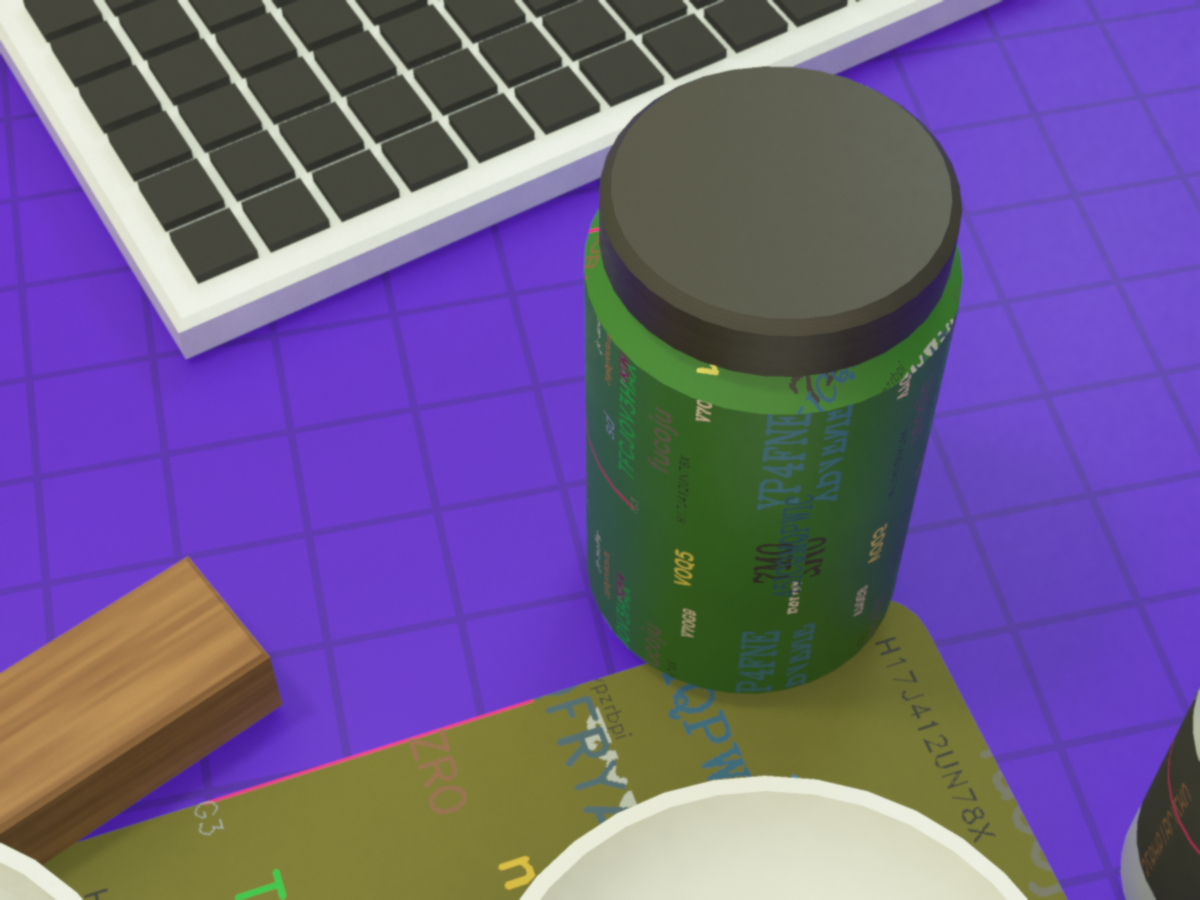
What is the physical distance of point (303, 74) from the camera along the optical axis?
1.690ft

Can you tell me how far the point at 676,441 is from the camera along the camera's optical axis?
35.8 centimetres

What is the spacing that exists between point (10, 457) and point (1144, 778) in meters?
0.262

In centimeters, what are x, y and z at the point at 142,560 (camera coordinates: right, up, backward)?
(-10.2, -2.5, -45.1)

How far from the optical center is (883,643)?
0.438 metres

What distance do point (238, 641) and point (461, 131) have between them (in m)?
0.155

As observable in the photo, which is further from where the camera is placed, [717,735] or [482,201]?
[482,201]

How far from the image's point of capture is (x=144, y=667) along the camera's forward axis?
0.408 metres

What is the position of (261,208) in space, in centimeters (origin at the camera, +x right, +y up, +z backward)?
(-8.2, 5.8, -48.9)

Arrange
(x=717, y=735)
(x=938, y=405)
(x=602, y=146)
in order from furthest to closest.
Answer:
(x=602, y=146), (x=938, y=405), (x=717, y=735)

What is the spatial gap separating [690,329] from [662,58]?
0.200 meters

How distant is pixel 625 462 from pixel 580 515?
8.3cm

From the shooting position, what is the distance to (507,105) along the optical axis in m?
0.509

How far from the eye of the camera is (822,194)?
34.5 centimetres

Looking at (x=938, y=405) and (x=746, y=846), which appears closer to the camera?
(x=746, y=846)

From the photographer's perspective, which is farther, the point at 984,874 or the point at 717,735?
the point at 717,735

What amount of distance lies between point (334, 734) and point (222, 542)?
56 mm

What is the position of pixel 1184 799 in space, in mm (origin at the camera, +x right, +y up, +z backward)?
(105, -63, -364)

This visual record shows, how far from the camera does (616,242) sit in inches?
13.41

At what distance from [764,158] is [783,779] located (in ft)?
0.375

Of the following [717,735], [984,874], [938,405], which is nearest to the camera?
[984,874]

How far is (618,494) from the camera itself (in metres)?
0.388

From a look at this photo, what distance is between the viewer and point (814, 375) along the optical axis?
0.342m
